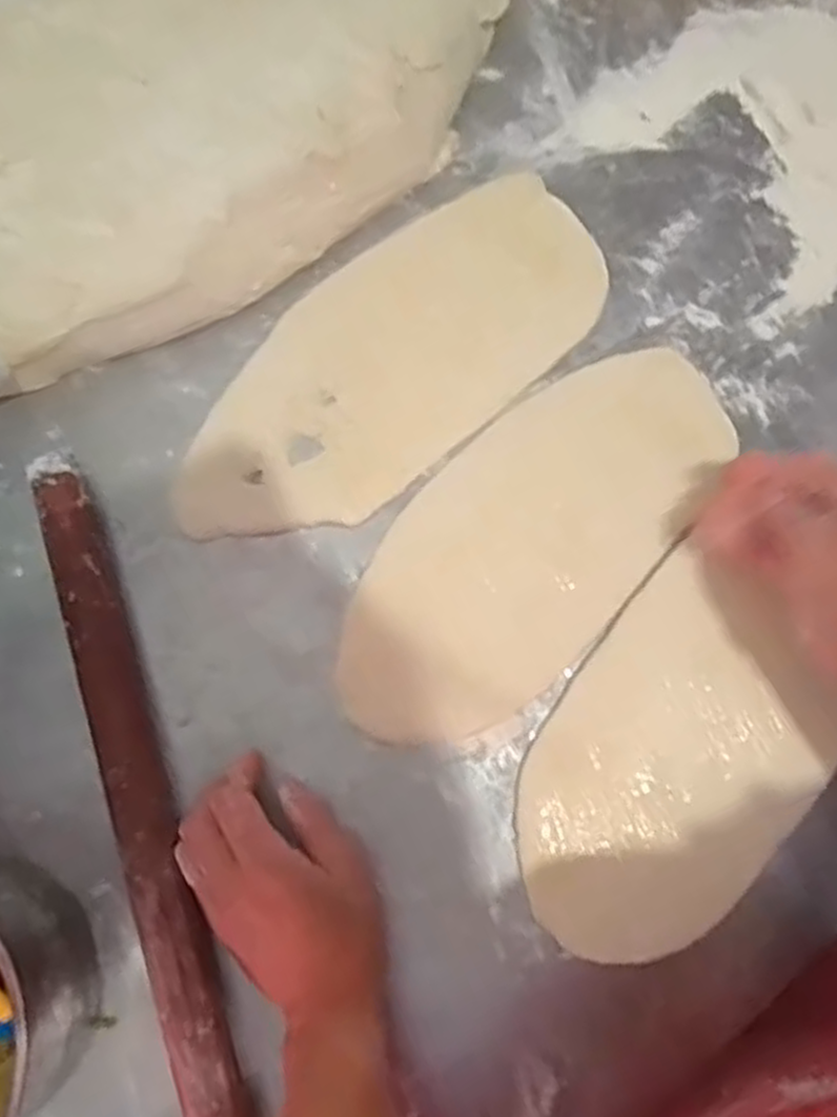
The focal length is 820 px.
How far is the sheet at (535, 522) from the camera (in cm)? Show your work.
Endpoints: (677, 352), (371, 736)
Real size ~ 29.1 cm
Size in pixels = sqrt((677 - 371)**2 + (736 - 352)**2) = 491 px
Depth = focal length * real size / size in pixels = 820 * 29.1 / 491 = 48.6 cm
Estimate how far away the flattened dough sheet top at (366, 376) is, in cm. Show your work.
Endpoints: (182, 530), (573, 211)
Real size ~ 31.2 cm
Size in pixels = sqrt((573 - 182)**2 + (530 - 211)**2) = 505 px
Depth = focal length * real size / size in pixels = 820 * 31.2 / 505 = 50.7 cm
